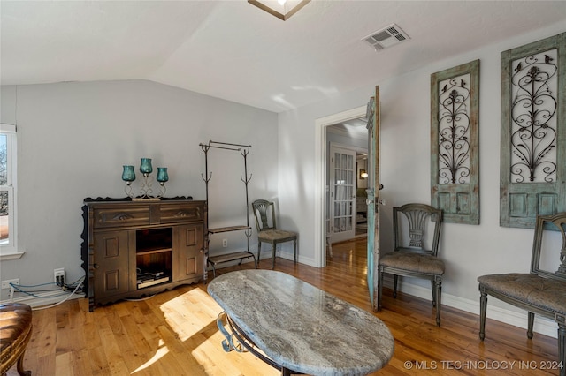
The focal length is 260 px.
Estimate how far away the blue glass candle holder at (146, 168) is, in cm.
296.6
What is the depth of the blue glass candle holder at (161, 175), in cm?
309.4
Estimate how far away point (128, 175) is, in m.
2.847
